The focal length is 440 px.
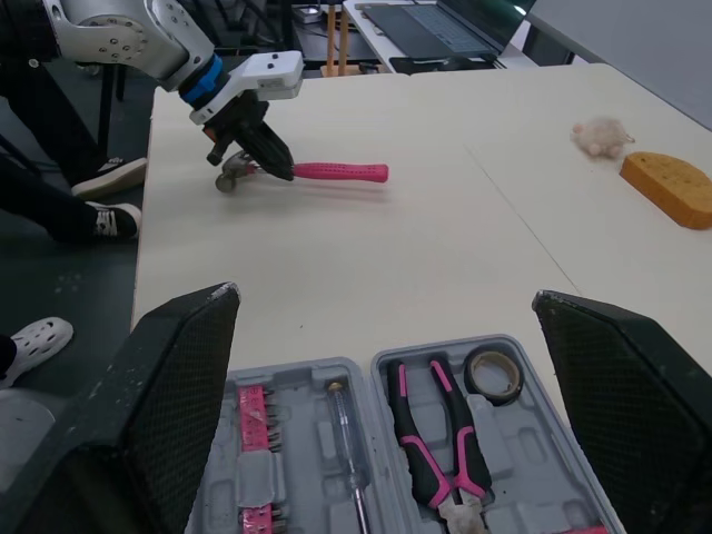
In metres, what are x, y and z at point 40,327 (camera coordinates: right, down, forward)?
(-0.756, 0.139, 1.038)

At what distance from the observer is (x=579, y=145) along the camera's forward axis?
59.0cm

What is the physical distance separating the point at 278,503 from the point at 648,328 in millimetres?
240

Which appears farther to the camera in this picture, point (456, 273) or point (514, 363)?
point (456, 273)

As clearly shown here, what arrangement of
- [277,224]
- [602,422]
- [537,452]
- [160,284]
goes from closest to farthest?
1. [602,422]
2. [537,452]
3. [160,284]
4. [277,224]

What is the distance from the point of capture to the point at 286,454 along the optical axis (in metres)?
0.27

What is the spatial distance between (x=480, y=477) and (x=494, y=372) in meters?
0.08

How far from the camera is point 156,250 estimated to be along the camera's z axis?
0.41 m

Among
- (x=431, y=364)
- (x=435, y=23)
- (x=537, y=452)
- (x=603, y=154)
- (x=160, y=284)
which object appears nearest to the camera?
(x=537, y=452)

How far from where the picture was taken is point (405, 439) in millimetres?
279

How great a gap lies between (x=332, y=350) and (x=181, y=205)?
9.35 inches

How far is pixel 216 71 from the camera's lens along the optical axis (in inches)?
15.95

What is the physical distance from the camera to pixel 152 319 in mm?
72

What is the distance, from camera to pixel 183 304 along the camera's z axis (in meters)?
0.08

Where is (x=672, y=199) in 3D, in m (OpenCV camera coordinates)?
(0.357, -0.079, 0.486)

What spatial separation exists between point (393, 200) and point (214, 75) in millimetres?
214

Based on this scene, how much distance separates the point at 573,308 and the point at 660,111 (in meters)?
0.78

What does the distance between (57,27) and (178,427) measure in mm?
387

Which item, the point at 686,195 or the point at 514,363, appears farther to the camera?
the point at 686,195

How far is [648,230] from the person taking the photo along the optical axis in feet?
1.56

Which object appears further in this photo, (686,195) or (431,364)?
(686,195)

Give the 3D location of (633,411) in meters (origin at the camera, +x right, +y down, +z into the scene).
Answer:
(0.044, 0.022, 0.068)

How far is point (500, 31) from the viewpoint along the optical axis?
935mm
